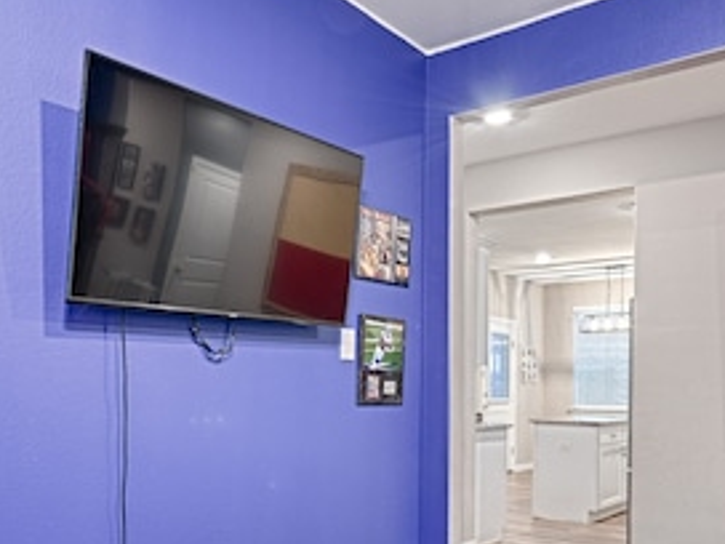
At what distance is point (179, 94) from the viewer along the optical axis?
2226 millimetres

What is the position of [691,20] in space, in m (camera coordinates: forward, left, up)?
(2.80, -1.22, 0.91)

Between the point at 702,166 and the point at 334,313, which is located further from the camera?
the point at 702,166

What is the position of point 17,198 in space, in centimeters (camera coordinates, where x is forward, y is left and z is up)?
(202, 89, 18)

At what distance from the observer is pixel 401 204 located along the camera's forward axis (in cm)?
335

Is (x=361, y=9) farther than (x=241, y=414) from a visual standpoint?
Yes

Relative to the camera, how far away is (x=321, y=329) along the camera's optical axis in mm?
2877

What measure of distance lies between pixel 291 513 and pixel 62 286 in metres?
1.17

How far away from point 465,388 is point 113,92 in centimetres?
213

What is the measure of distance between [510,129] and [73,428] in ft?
10.8

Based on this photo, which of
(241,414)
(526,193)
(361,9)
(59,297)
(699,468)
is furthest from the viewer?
(526,193)

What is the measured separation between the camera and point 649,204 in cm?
445

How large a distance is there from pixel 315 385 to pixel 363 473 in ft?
1.56

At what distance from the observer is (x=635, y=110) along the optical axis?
4199 mm

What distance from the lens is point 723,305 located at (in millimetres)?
4063

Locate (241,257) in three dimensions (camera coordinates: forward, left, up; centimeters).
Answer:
(242, 38, 3)

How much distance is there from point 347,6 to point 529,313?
7.28 m

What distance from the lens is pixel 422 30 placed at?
3.41 m

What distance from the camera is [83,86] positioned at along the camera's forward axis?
2023 millimetres

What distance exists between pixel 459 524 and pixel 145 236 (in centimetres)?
204

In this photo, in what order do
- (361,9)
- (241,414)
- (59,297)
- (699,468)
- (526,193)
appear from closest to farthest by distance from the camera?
(59,297)
(241,414)
(361,9)
(699,468)
(526,193)

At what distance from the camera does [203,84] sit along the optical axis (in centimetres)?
254

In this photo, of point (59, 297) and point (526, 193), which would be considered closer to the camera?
point (59, 297)
